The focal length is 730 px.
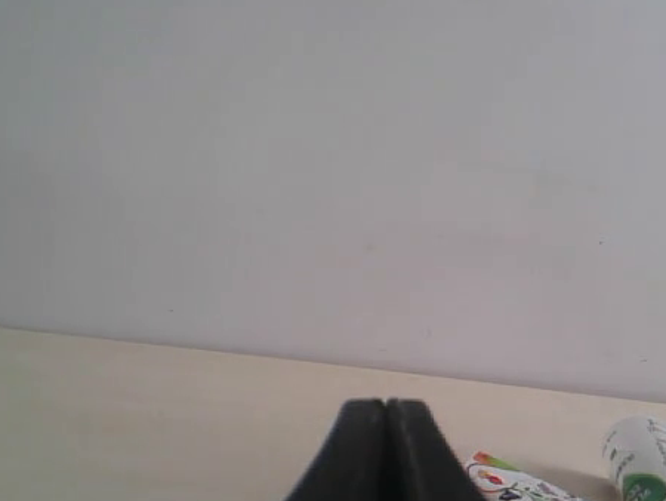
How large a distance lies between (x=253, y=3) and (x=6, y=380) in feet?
1.18

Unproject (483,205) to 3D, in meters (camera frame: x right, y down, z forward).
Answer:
(0.143, -0.043, 0.687)

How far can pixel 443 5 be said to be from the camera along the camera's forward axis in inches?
24.62

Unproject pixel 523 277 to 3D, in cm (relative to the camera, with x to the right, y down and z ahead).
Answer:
(19.0, 2.7, 71.5)

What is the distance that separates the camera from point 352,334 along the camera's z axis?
722 mm

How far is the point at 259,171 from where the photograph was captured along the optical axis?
26.08 inches

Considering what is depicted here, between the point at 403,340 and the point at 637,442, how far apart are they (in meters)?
0.24

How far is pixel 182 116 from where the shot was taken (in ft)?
2.11

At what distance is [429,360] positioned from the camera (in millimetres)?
738

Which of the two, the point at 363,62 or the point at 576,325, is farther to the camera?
the point at 576,325

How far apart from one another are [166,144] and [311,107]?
130mm

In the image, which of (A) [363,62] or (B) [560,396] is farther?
(B) [560,396]

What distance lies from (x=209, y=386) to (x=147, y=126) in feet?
0.75

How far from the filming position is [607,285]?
28.48 inches

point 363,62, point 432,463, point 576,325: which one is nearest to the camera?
point 432,463

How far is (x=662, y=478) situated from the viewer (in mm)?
501

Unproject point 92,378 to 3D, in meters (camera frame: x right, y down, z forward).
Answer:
(-0.197, 0.105, 0.617)

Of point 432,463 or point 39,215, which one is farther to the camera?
point 39,215

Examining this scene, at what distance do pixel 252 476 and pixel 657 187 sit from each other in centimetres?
46.5

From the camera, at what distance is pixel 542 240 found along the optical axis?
2.304 ft

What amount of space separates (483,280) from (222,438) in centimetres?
29.8

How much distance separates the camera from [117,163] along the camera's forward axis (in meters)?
0.65

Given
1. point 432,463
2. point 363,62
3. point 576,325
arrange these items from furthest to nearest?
point 576,325 > point 363,62 > point 432,463
